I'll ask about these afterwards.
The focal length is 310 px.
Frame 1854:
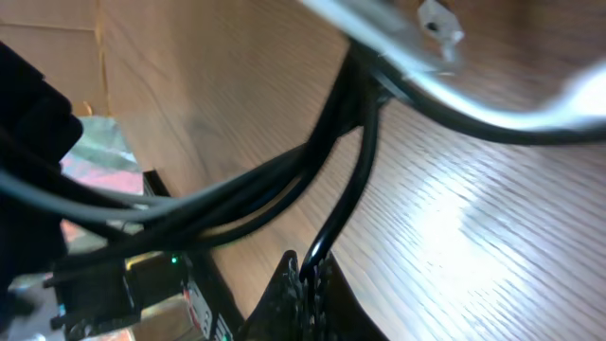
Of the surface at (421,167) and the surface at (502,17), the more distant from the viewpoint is the surface at (421,167).
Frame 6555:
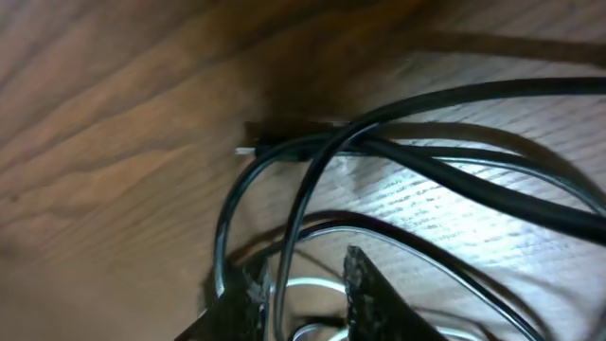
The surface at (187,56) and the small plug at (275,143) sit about 4.1 centimetres from each other.
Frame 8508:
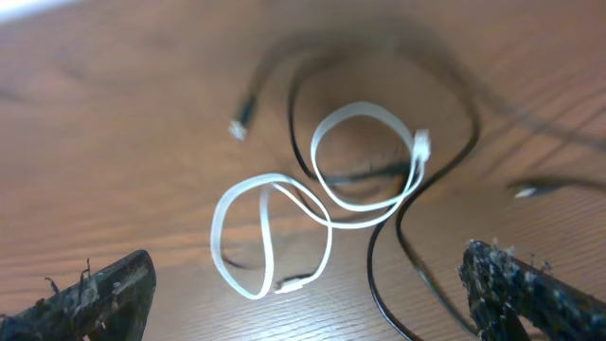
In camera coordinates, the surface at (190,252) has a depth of 30.4 centimetres.
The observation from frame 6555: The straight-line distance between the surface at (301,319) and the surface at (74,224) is 13.3 centimetres.
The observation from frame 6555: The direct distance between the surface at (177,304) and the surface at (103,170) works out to 9.3 centimetres.
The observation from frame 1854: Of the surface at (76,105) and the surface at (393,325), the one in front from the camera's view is the surface at (393,325).
